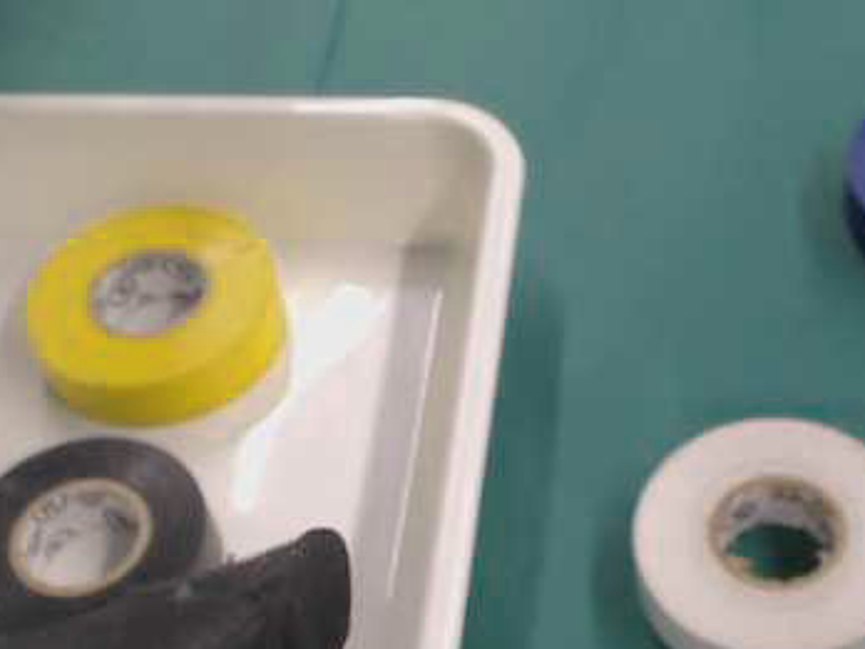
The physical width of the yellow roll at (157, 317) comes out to 7 centimeters.
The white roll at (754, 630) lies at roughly 40 centimeters from the camera.
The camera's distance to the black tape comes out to 43 centimeters.
